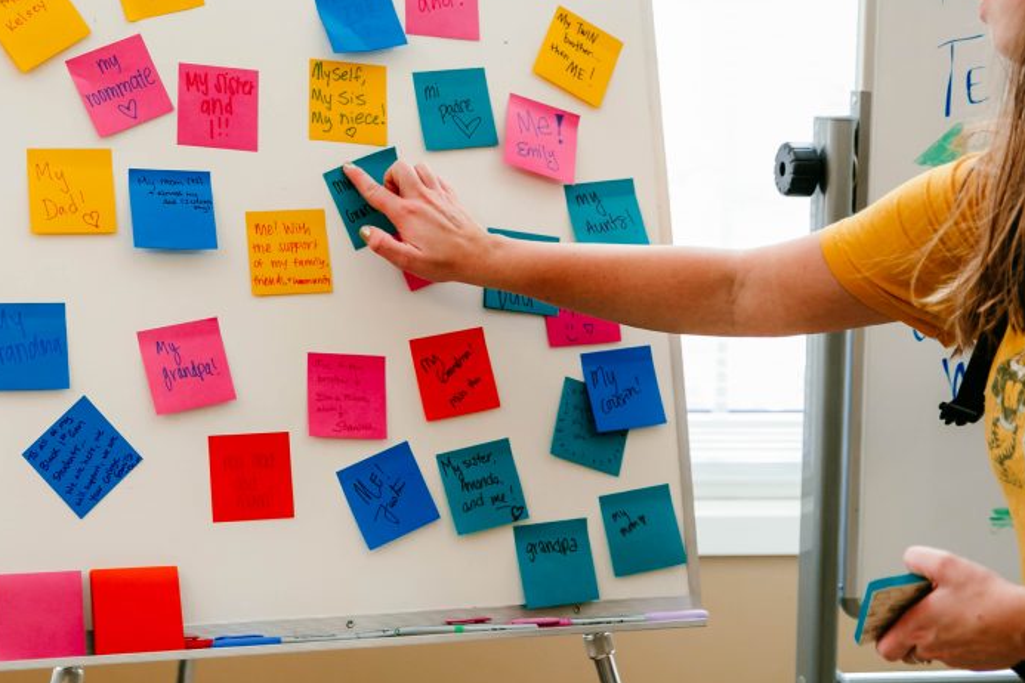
What's the distance from my viewpoint to the light blue sticky note at pixel (388, 495)? (in m) No need to be exact. Number only.
1.9
Is the breadth of the pink sticky note at pixel (119, 86) smaller than 0.047 m? (Y/N)
N
How far should the jaws open to grab the blue sticky note at pixel (83, 456)? (in m) No need to be exact. Number only.
0.1
Let me know the depth of the blue sticky note at pixel (83, 456). (in m) No need to be exact. Number only.
1.8
Would the magenta sticky note at pixel (185, 365) make it through a 0.058 m-wide passage? (Y/N)
N
Guess how far the magenta sticky note at pixel (185, 365) is from the lens. (in m) No need to be exact. Number only.
1.8
